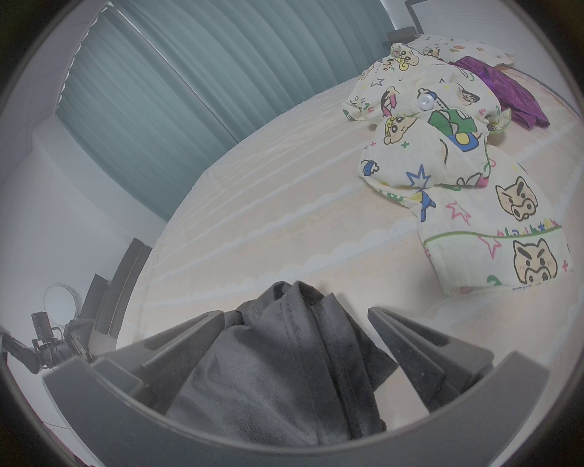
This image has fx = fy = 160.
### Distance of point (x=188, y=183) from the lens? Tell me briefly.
Close to 155 cm.

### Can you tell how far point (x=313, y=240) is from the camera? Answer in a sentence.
I'd estimate 16 cm.

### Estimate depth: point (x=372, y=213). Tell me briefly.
14 cm.

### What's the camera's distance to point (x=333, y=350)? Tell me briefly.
Looks like 8 cm.

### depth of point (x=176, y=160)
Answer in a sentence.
I'd estimate 132 cm.

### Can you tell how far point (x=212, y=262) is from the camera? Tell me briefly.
Roughly 24 cm from the viewpoint.

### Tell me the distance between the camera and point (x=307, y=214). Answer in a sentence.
It's 19 cm away.

